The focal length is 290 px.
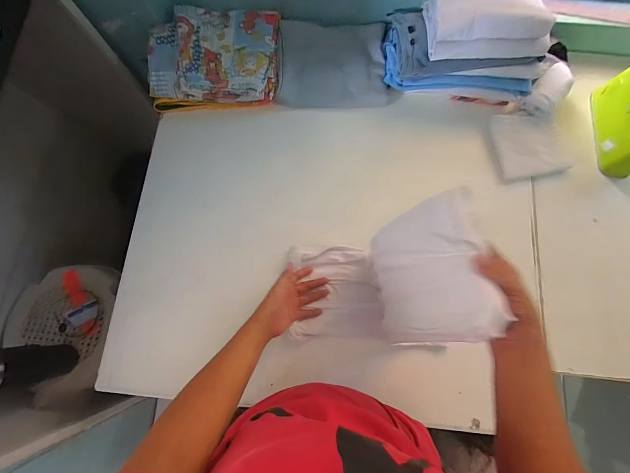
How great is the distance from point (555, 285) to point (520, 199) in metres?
0.259

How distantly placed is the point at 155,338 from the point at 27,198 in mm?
567

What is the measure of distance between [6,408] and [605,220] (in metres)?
1.332

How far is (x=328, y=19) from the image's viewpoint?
0.639 m

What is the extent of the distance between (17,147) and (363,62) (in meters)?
0.866

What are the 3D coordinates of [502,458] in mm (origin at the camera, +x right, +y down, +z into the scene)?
(196, 231, 305)

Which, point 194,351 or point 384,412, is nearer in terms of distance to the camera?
point 384,412

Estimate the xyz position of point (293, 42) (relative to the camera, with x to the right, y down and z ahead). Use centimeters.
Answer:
(-4.8, -42.7, 64.4)

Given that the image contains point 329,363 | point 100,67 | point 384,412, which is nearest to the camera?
point 384,412

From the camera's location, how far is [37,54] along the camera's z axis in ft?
2.441

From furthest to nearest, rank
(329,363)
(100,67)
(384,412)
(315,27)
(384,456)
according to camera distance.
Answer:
(100,67) → (315,27) → (329,363) → (384,412) → (384,456)

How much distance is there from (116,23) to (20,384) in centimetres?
81.3

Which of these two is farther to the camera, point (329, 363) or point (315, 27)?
point (315, 27)

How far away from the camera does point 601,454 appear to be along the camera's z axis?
1141mm

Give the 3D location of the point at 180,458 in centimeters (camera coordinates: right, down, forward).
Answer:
(-13.1, 21.5, 28.4)

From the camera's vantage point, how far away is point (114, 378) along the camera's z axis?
21.25 inches

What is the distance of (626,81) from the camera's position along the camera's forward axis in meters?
0.569

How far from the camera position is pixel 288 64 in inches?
25.44

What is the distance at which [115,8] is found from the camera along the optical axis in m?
0.574

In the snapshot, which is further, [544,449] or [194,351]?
[194,351]

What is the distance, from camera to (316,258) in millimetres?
557

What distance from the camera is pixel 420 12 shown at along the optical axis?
58.5cm

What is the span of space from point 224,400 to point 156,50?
2.140 feet
